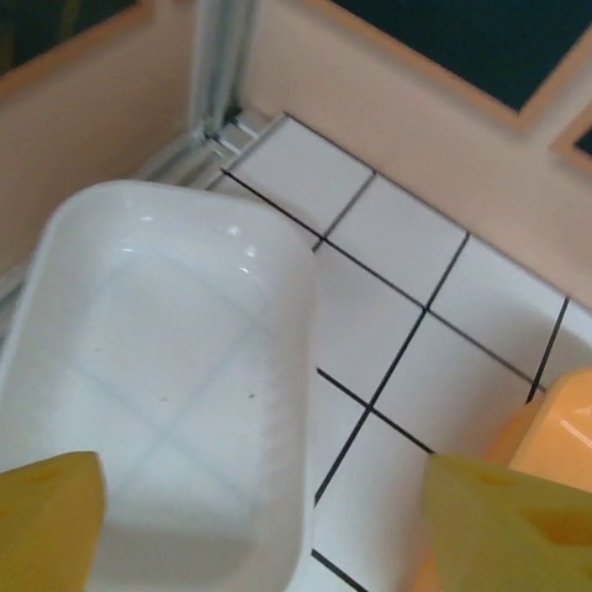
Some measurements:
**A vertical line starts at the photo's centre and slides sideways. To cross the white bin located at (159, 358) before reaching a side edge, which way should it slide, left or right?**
left

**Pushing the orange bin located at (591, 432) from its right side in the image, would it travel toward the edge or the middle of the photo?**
the middle

